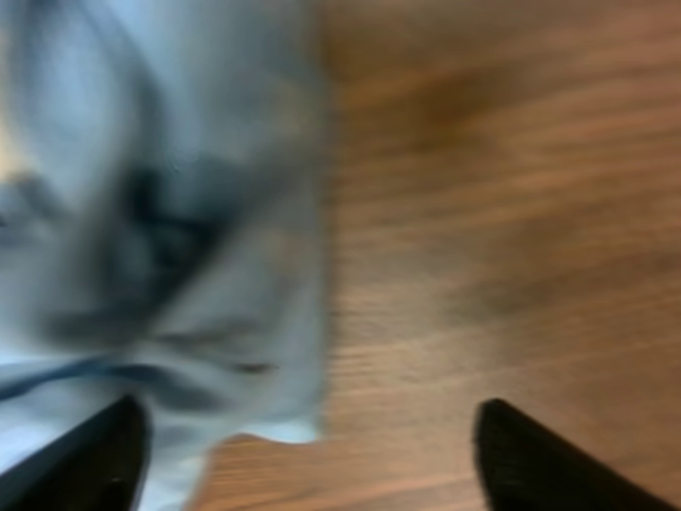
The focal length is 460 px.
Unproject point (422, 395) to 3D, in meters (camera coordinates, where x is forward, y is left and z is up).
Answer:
(0.180, -0.031, -0.054)

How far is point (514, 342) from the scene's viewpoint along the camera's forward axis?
16.7cm

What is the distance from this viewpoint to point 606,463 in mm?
188

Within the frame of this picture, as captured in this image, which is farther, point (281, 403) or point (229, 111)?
point (281, 403)

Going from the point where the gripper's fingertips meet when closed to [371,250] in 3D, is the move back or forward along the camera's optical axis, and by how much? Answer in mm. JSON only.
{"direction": "forward", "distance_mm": 60}

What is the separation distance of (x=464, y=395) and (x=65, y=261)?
0.150 m

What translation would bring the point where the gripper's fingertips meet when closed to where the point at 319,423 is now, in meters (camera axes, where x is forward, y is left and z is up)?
(0.095, 0.002, -0.035)

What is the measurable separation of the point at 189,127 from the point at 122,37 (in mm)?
28

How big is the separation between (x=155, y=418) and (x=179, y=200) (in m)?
0.088

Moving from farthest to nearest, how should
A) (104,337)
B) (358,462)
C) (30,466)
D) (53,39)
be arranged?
(358,462) > (104,337) > (53,39) > (30,466)

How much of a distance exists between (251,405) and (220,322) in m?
0.039

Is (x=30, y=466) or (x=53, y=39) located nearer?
(x=30, y=466)

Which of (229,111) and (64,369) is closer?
(229,111)

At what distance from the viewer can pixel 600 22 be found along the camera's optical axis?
12.3 centimetres

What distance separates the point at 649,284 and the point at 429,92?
3.74 inches

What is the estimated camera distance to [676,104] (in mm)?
131

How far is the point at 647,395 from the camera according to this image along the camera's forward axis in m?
0.172

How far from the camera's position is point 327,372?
0.583ft

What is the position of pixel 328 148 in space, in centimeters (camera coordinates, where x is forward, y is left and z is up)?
(14.1, 0.4, 3.3)

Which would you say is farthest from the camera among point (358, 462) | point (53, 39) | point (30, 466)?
point (358, 462)

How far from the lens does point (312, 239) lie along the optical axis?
15.2 centimetres

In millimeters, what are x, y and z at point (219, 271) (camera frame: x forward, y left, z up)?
(147, 39, -5)

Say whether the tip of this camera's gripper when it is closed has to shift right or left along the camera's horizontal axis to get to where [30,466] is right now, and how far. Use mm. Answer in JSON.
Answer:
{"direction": "left", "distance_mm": 37}

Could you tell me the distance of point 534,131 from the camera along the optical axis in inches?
5.35

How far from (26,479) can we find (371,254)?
0.115 m

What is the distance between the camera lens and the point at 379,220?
0.494 ft

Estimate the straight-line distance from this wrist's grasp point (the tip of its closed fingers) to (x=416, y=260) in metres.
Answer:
0.076
